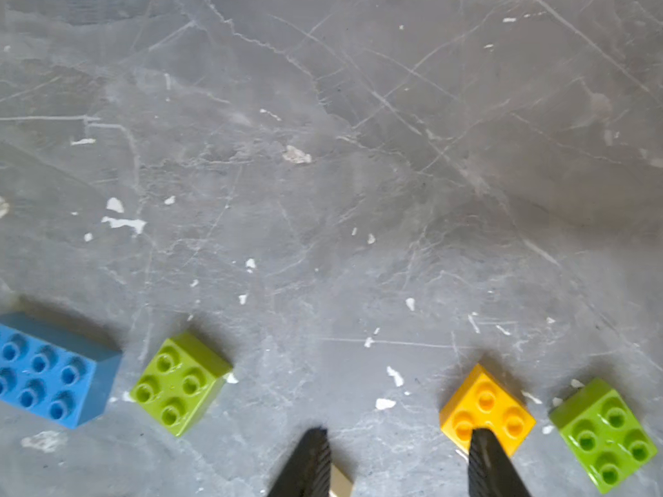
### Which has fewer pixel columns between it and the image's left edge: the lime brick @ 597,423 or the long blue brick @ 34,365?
the long blue brick

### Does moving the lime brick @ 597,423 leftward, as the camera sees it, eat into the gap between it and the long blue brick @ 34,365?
yes

